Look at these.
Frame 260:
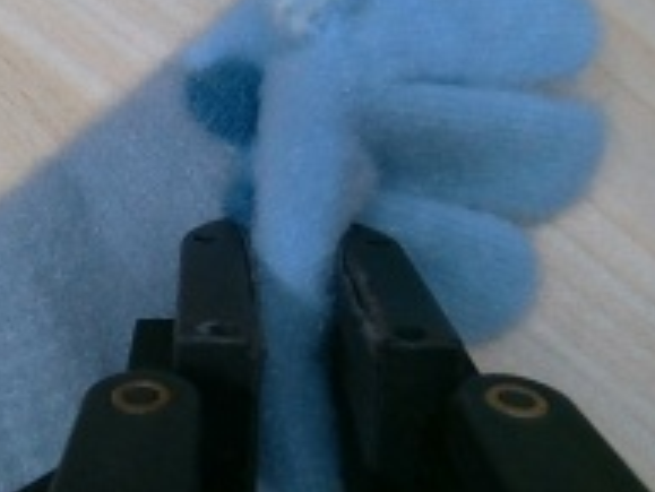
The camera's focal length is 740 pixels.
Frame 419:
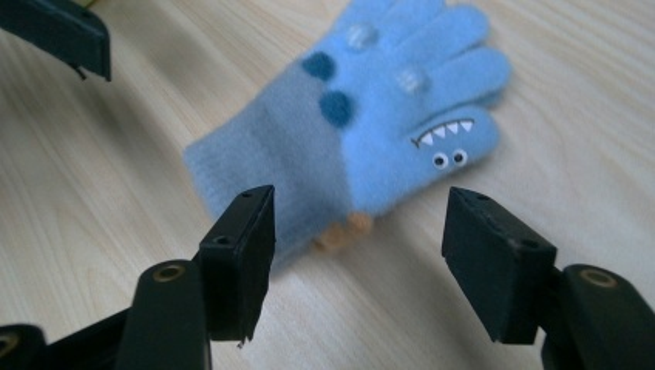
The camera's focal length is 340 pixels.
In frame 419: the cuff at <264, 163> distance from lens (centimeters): 12.4
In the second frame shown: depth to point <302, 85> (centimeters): 13.2
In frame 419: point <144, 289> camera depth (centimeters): 6.0
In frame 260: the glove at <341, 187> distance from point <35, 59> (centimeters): 6.2
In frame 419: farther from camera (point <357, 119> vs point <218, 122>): point <218, 122>
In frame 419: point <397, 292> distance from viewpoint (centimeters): 12.7
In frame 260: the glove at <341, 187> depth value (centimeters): 8.3
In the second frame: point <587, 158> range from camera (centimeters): 12.4
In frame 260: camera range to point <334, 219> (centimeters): 8.2
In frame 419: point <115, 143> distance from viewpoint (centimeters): 17.7
